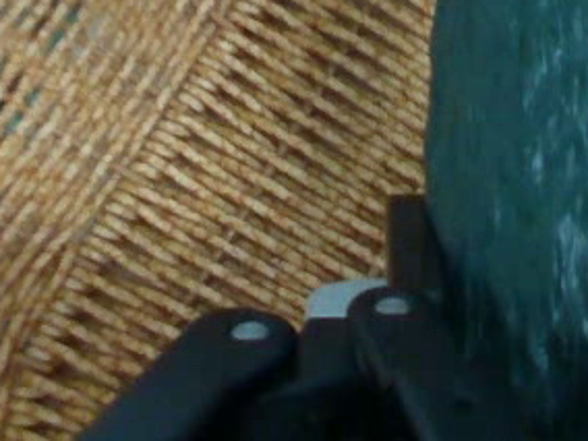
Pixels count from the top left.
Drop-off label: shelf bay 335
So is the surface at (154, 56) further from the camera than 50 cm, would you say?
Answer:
No.
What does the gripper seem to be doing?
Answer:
Reaching toward or handling something on a woven surface
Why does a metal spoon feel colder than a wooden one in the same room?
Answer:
Metal carries heat away from your hand faster than wood does.
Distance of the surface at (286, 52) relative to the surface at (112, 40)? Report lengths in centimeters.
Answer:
3.9 cm.
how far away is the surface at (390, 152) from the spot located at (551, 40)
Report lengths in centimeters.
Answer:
11.7 cm.
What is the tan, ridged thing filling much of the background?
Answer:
A woven surface, like wicker
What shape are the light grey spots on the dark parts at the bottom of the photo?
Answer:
Small ovals
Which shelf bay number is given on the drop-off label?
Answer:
The label gives shelf bay 335.
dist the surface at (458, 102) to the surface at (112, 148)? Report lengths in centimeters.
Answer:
12.7 cm.
